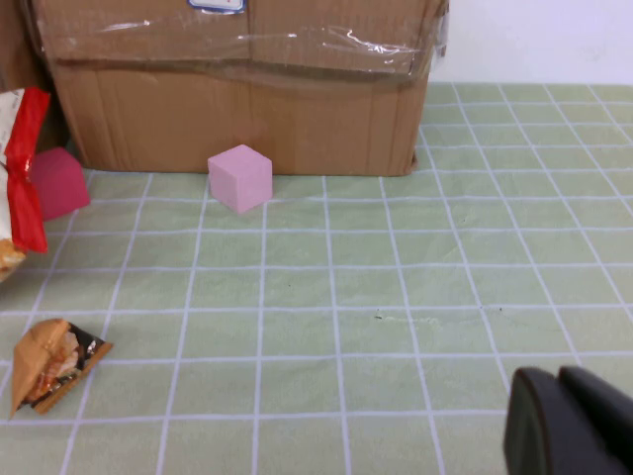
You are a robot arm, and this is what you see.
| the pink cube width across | 4.9 cm. |
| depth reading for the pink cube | 40.6 cm. |
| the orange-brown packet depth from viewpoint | 30.6 cm. |
